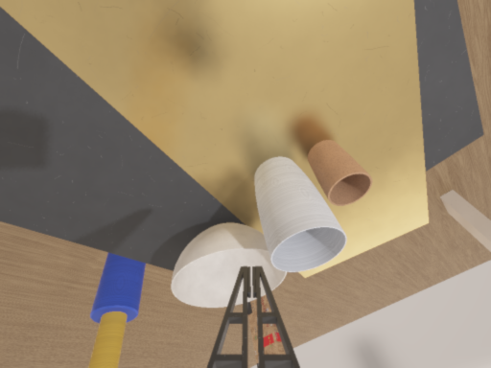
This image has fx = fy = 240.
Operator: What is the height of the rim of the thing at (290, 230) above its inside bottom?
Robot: 122 mm
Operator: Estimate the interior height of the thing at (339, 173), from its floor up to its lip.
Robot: 69 mm
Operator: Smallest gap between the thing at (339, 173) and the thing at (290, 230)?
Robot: 5 mm
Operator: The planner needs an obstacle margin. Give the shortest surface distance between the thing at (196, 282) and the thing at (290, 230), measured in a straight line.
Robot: 23 mm
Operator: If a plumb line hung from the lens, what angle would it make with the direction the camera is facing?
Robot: 43 degrees
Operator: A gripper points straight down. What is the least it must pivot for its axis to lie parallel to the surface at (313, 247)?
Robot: 1 degree
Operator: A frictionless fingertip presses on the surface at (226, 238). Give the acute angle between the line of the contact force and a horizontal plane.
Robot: 14 degrees
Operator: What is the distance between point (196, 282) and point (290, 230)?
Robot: 245 mm
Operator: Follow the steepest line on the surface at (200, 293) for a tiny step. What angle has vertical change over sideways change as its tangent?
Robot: 76 degrees
